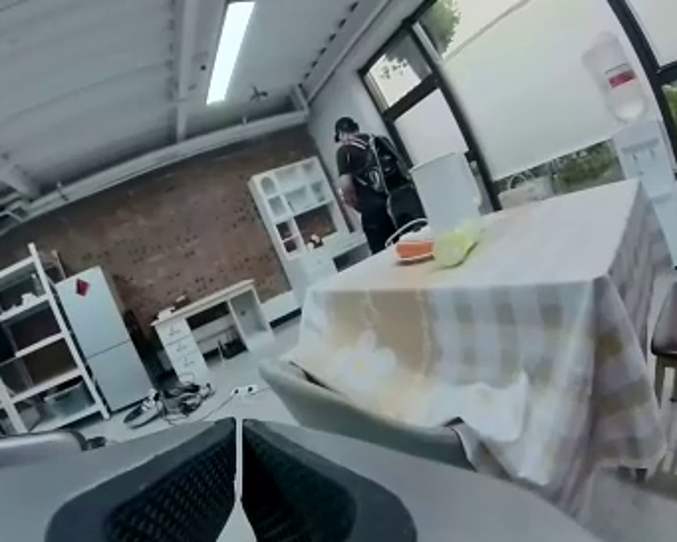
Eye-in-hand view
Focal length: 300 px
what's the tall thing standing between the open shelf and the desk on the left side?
It's a white two-door refrigerator.

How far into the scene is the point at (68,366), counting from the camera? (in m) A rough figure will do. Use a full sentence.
Looking through the camera, the point at (68,366) is about 2.3 meters away.

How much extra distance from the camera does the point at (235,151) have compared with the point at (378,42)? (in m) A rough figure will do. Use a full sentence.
Along the depth axis, the point at (235,151) lies beyond the point at (378,42) by 0.7 meters.

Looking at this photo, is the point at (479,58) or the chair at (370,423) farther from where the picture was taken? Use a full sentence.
Of the point at (479,58) and the chair at (370,423), the one sitting further away is the point at (479,58).

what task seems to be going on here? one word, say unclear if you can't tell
Unclear

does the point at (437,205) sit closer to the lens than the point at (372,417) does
no

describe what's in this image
A tilted view of a bright room with a brick wall, white furniture, a table with a checkered cloth, and a person wearing a backpack near the windows, with dark gripper jaws at the bottom.

